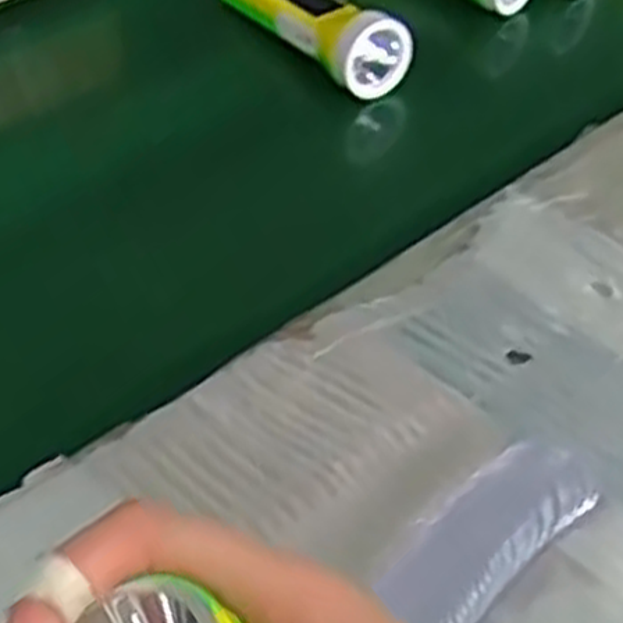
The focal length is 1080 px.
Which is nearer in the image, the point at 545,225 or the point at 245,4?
the point at 545,225

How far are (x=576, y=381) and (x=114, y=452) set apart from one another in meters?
0.219

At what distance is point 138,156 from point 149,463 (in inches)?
12.24

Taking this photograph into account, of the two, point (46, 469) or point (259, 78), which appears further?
point (259, 78)

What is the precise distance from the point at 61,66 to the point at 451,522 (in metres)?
0.415

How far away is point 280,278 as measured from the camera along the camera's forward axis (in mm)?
747

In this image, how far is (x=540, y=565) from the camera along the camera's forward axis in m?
0.451

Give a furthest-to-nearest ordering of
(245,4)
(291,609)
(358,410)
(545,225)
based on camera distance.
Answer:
(245,4) → (545,225) → (358,410) → (291,609)

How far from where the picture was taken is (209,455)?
0.481 metres

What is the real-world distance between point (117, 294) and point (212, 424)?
283 millimetres

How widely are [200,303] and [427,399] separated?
289 millimetres

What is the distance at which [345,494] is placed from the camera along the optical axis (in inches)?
18.38

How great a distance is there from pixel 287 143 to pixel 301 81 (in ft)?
0.146

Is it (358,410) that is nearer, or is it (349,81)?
(358,410)

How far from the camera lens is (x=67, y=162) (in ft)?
2.398

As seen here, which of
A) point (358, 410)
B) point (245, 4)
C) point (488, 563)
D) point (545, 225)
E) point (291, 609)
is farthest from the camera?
point (245, 4)

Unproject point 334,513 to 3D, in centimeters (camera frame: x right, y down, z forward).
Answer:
(1.0, 8.7, 46.0)

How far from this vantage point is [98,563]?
0.240 metres

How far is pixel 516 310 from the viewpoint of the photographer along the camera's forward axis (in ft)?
1.775

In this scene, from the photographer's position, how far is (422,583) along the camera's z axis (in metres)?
0.438

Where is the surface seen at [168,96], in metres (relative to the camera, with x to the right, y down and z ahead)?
(-0.093, -0.141, 0.714)

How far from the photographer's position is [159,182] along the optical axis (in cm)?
73.6

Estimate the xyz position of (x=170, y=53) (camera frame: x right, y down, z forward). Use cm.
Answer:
(-9.1, -16.6, 70.1)
